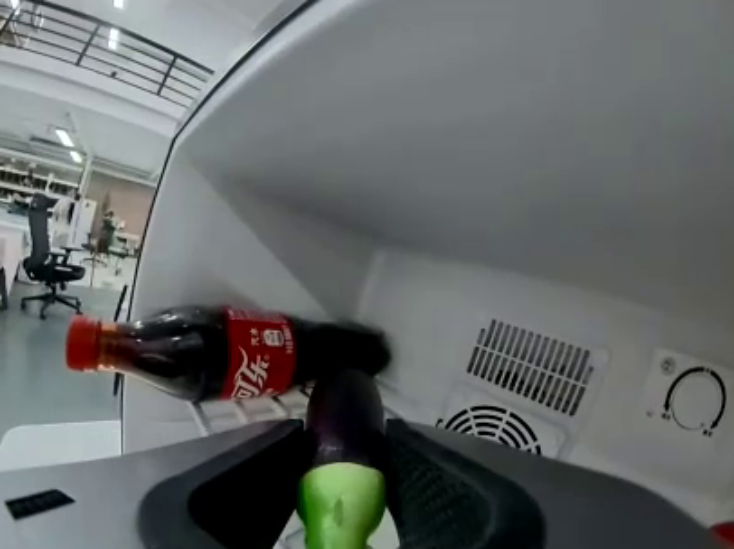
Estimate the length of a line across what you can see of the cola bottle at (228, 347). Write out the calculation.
Real size ~ 5.3 cm
Edge pixels: (228, 307), (228, 398)
Apparent size = 398 - 307 = 91 px
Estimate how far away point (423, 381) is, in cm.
22.4
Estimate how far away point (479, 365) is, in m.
0.195
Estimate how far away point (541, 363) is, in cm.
16.5
